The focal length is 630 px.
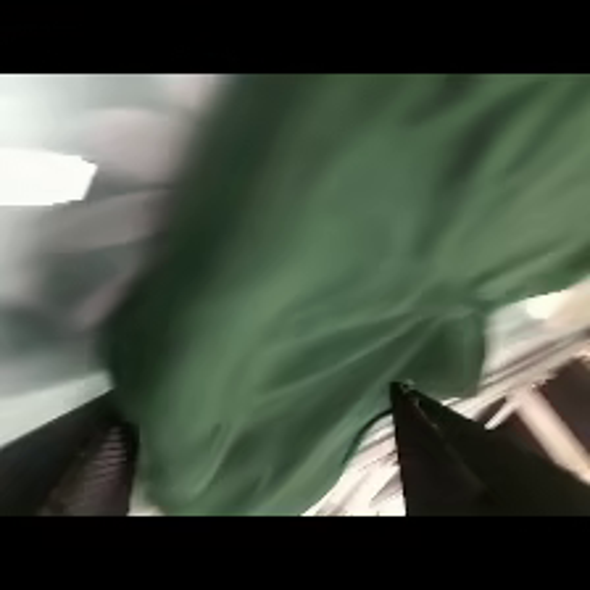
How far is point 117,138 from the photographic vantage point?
0.111 meters

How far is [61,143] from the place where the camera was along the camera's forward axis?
0.105m

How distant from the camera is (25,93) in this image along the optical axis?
9.6cm

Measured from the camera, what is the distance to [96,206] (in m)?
0.118

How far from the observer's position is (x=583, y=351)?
1.945ft

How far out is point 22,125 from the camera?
0.324 feet

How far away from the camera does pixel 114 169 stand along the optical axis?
0.115 metres

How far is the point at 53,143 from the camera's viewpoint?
4.10 inches
